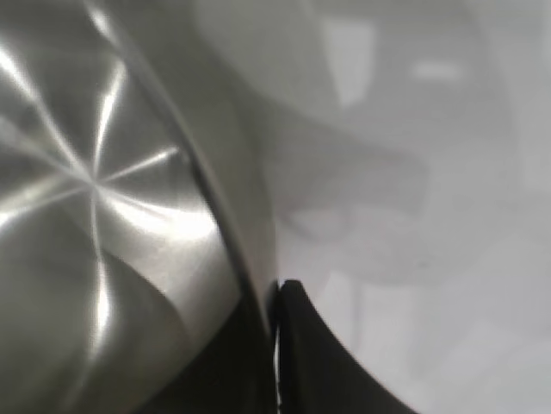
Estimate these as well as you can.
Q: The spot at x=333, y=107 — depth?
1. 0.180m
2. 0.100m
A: 1.
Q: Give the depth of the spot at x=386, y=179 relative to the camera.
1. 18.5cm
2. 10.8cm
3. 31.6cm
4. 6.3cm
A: 1.
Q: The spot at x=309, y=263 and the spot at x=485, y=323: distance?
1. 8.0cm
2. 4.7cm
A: 1.
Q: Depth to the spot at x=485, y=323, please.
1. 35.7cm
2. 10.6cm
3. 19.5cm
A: 3.
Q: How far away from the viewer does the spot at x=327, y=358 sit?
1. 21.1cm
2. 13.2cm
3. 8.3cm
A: 3.
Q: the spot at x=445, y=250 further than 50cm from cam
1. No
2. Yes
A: 1.
